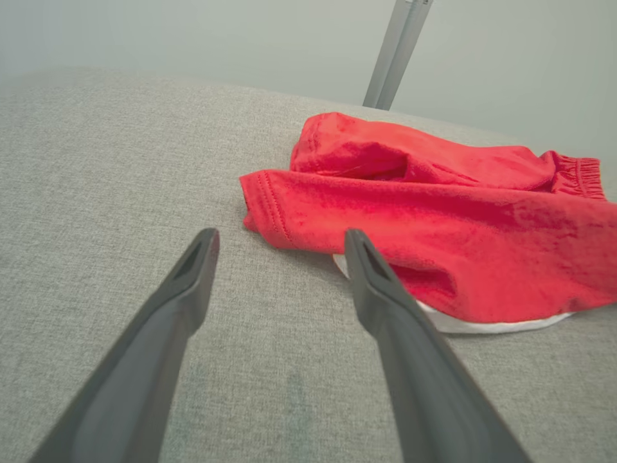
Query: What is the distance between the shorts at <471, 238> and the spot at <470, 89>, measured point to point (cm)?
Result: 65.6 centimeters
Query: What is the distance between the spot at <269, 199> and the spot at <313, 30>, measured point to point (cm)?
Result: 55.5 centimeters
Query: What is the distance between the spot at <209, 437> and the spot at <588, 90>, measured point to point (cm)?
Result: 97.6 centimeters
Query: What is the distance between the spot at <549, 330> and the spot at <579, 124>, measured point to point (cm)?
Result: 84.0 centimeters
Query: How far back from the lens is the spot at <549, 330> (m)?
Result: 0.199 meters
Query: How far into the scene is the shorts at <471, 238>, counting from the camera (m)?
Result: 0.199 meters
